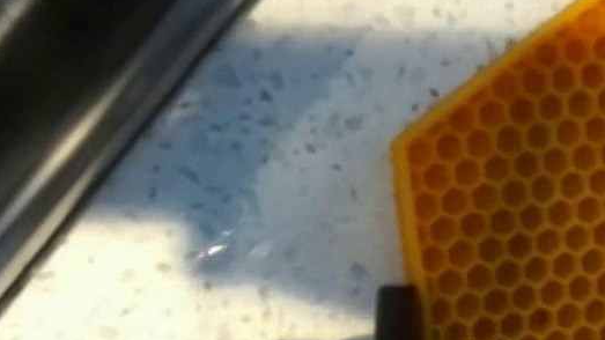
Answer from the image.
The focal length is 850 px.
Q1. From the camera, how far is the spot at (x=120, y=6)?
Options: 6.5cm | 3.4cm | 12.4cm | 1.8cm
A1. 12.4cm

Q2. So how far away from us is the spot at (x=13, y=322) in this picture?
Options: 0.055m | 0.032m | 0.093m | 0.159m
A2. 0.159m

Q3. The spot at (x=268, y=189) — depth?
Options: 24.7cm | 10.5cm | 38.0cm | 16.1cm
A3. 16.1cm

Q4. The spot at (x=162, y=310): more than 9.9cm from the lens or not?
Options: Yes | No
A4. Yes

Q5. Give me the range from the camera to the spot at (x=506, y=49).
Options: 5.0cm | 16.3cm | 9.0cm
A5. 16.3cm

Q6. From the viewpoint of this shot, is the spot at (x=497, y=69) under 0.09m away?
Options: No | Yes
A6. No

